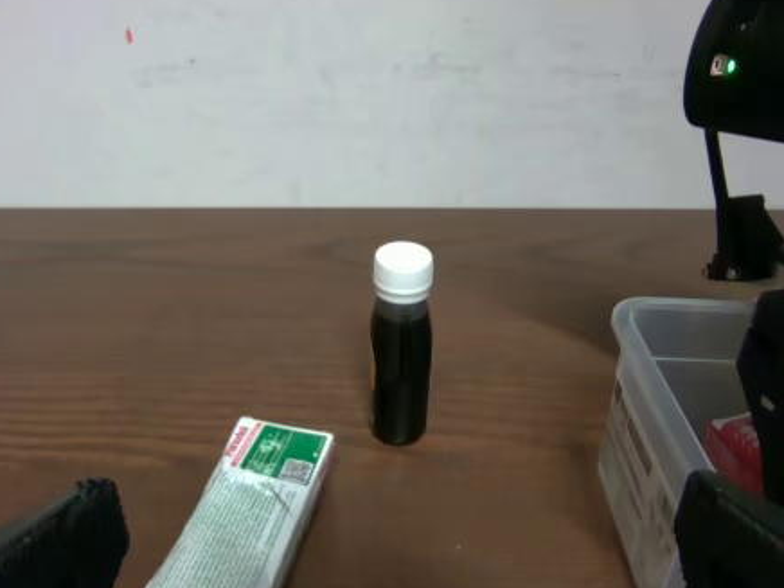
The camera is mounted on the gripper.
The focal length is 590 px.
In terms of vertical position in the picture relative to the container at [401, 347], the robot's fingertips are further down.
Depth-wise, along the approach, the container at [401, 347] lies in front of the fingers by 0.189 m.
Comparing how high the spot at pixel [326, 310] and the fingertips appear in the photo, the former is higher.
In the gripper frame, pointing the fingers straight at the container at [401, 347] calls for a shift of 0.008 m right and 0.084 m down.
